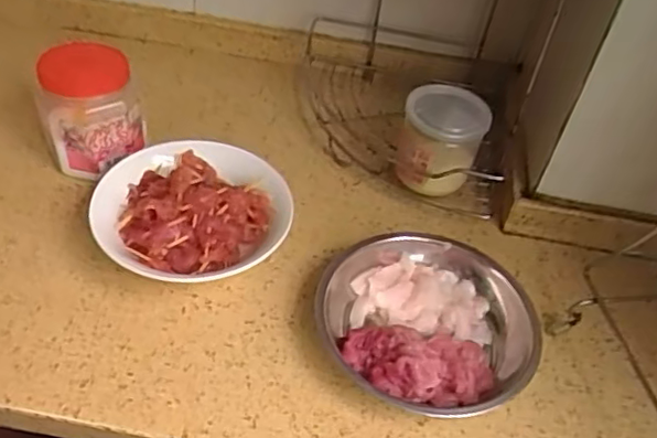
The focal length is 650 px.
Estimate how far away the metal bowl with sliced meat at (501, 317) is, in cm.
59.0
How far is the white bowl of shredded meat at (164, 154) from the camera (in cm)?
63.0
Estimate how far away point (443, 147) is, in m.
0.66
